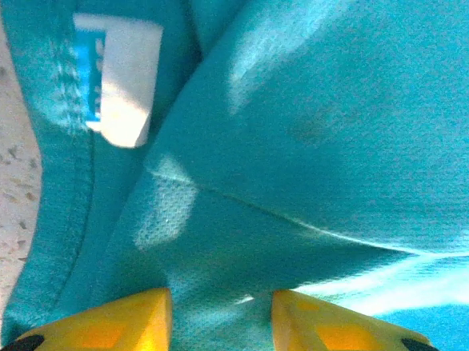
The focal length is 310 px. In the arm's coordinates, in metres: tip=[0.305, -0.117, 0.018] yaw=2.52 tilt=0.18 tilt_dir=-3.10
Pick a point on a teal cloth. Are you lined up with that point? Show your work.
Teal cloth: pixel (302, 165)
Spot straight below the gripper: (219, 299)
Error right in the picture ≈ 0.022 m
Error up in the picture ≈ 0.042 m
Picture right, in the arm's axes = (cos(yaw), sin(yaw)) = (cos(2.52), sin(2.52)) = (-0.813, 0.582)
Picture up, in the arm's axes = (-sin(yaw), cos(yaw)) = (-0.582, -0.813)
Move = error right × picture right + error up × picture up = 0.022 × (-0.813, 0.582) + 0.042 × (-0.582, -0.813) = (-0.042, -0.021) m
Goal = tip + move = (0.305, -0.117) + (-0.042, -0.021) = (0.263, -0.138) m
Length of the move = √((-0.042)² + (-0.021)²) = 0.047 m
Lined up (within 0.02 m)? 0.047 ≥ 0.02, so no
